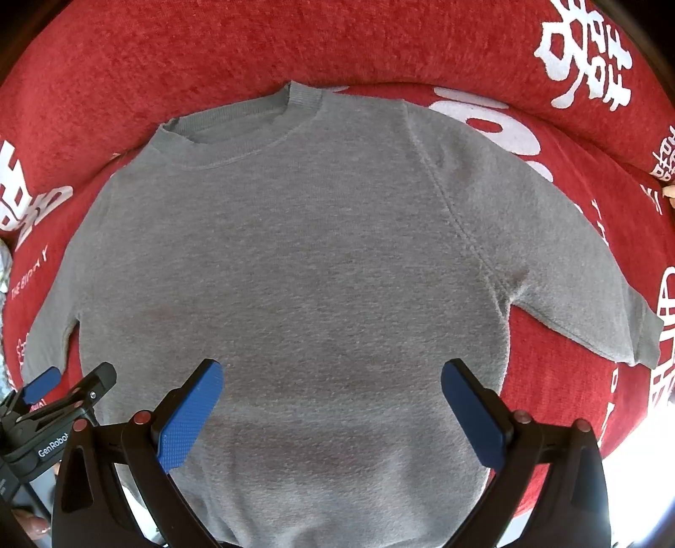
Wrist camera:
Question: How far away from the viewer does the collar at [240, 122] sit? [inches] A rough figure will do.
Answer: The depth is 8 inches.

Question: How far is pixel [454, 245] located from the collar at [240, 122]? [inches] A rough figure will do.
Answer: Estimated: 9 inches.

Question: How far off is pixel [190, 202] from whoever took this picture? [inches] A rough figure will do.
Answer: It's 7 inches away.

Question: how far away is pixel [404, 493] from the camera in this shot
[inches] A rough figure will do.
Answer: Estimated at 5 inches.

